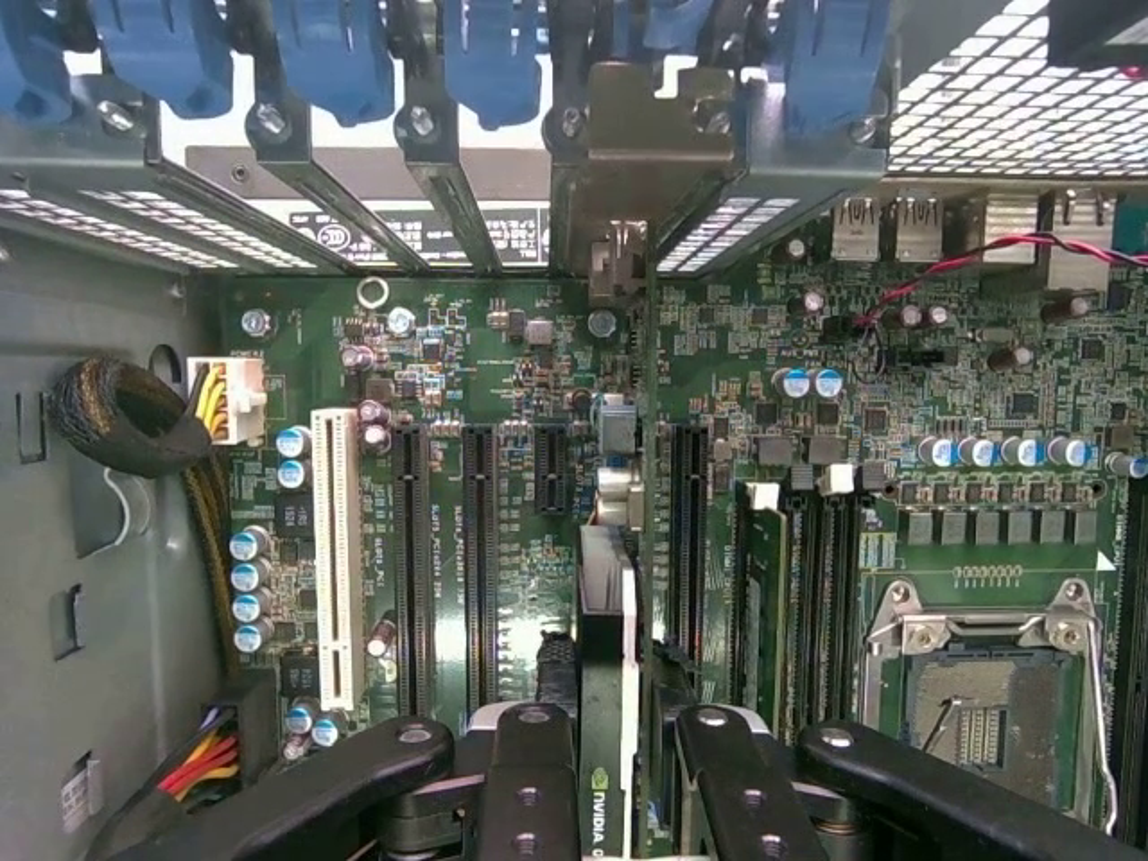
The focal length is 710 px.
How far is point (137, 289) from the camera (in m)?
0.17
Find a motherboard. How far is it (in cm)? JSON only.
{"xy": [879, 524], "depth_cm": 21.6}
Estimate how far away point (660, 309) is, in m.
0.21
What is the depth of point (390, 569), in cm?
21.1
